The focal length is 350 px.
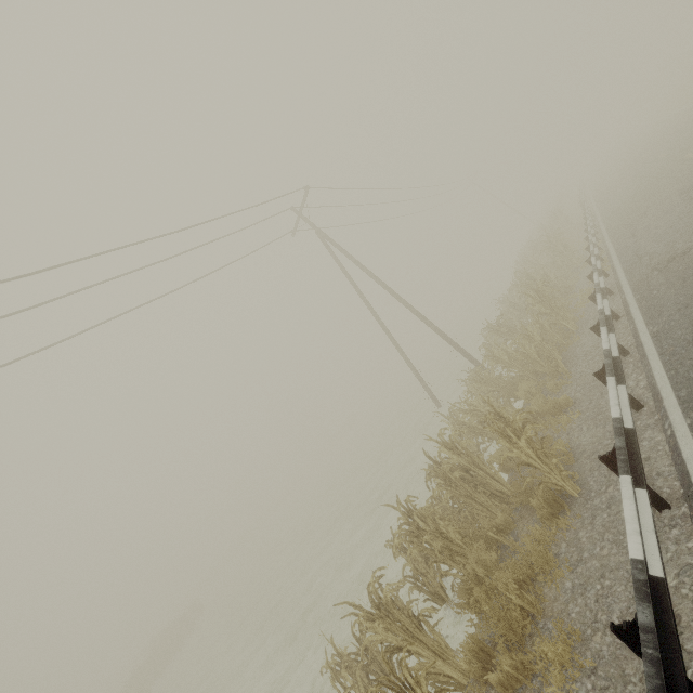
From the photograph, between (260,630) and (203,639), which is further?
(203,639)

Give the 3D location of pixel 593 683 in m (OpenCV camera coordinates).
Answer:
(2.38, 3.25, 3.34)

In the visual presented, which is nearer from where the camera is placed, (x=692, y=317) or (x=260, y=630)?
(x=692, y=317)

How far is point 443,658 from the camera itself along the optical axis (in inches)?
191

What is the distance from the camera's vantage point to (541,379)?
386 inches

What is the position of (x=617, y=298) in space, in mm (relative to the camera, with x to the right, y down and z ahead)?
(7492, -1331, 9570)

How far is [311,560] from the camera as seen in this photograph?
18.6 m

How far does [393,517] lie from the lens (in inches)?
541

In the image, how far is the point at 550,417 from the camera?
7.48 metres

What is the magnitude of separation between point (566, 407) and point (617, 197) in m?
18.7

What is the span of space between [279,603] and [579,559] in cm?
1761

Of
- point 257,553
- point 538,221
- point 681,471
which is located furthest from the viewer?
point 538,221

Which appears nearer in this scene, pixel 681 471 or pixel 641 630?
pixel 641 630

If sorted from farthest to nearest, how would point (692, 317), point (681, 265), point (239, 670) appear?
point (239, 670), point (681, 265), point (692, 317)

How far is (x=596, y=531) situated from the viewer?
4.60 meters

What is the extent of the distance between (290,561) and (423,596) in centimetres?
1701

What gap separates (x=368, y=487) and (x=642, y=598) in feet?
61.8

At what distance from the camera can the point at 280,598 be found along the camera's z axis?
58.8 ft

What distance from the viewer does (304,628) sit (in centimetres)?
1259

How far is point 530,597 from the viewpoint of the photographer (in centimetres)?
436

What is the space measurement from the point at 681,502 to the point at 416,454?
14126 mm
